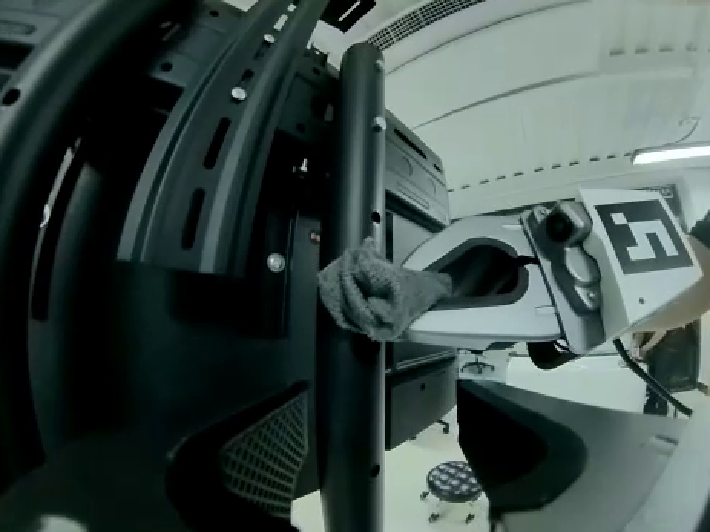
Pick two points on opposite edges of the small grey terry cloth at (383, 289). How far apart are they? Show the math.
Actual size: about 4.7 cm
Edges: (350, 249), (411, 322)
Size in the image = sqrt((411 - 350)^2 + (322 - 249)^2) = 95 px
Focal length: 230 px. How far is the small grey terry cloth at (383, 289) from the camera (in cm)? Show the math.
Distance from the camera = focal length * actual size / size in the image = 230 * 4.7 / 95 = 11.4 cm
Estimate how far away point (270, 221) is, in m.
0.20
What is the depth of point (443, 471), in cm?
111.7
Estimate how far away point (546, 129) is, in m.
1.85
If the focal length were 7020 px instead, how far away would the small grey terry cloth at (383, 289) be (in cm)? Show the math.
Distance from the camera = focal length * actual size / size in the image = 7020 * 4.7 / 95 = 347.3 cm
